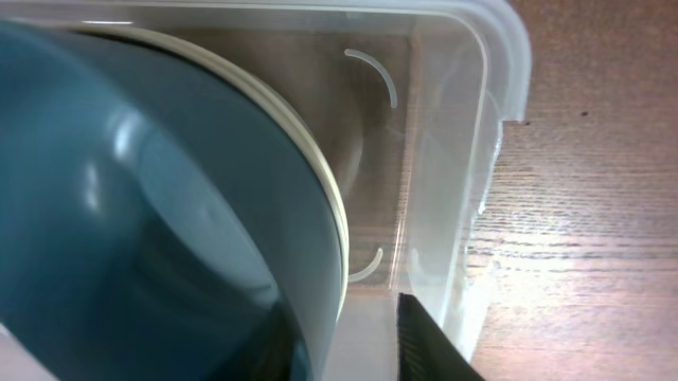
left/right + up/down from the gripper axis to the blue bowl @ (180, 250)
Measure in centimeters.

9.3 centimetres left, then 4.6 centimetres down

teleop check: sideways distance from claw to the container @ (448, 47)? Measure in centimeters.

5.6 centimetres right

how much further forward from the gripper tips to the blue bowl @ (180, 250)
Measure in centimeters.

~9.8 centimetres

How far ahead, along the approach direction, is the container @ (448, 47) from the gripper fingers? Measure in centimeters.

~11.4 centimetres

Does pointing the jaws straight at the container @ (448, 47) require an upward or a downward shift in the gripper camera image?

Up

